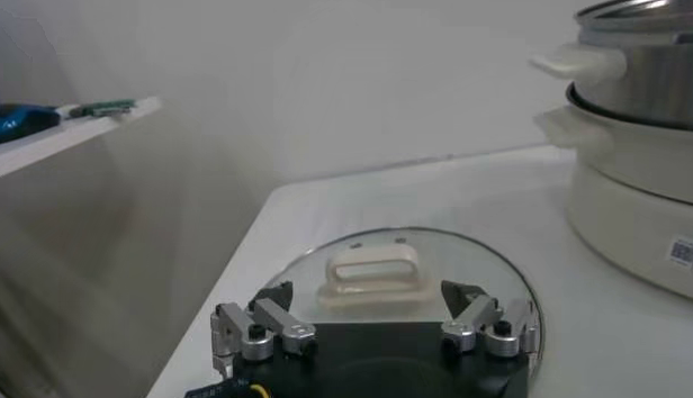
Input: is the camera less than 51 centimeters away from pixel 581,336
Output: Yes.
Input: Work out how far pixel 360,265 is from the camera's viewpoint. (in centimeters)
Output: About 35.2 centimeters.
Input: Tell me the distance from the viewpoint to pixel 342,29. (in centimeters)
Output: About 57.3 centimeters.
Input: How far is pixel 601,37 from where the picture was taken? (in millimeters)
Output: About 283 millimeters.
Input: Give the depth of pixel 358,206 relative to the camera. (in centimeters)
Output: About 56.2 centimeters.
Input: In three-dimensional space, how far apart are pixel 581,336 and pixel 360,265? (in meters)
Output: About 0.190 meters.
